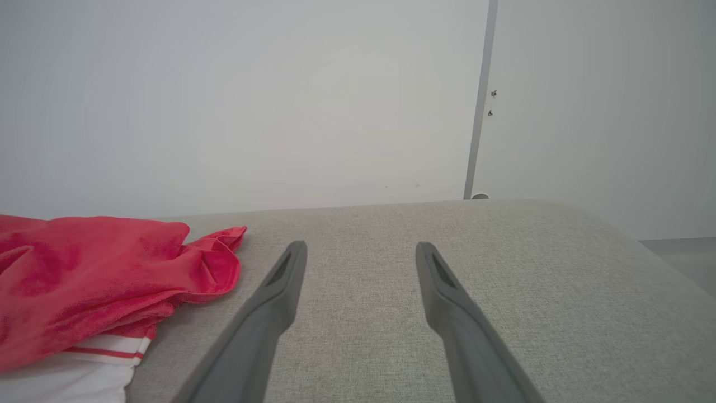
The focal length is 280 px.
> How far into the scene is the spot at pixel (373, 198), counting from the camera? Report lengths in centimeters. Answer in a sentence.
The range from the camera to the spot at pixel (373, 198) is 57.9 centimeters.
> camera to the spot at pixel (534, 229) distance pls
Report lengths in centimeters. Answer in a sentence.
In camera coordinates, the spot at pixel (534, 229) has a depth of 32.5 centimeters.
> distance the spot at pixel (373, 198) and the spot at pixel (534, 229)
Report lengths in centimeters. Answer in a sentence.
A straight line from the spot at pixel (373, 198) to the spot at pixel (534, 229) would be 31.0 centimeters long.
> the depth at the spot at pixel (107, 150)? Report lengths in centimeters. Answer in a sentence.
The distance from the camera to the spot at pixel (107, 150) is 52.4 centimeters.
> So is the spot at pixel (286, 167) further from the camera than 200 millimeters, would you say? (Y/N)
Y
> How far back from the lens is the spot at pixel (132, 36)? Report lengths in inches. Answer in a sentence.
Along the camera's viewing axis, the spot at pixel (132, 36) is 17.2 inches out.
